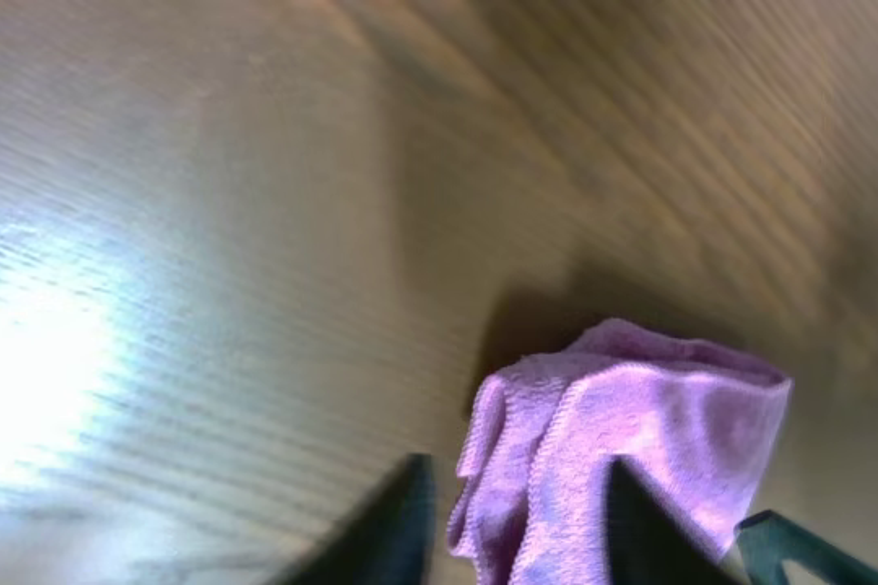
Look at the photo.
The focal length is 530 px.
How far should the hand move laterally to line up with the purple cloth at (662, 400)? right 2.3 inches
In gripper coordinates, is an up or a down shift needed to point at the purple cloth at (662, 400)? down
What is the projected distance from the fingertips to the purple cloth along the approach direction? 3.8 inches
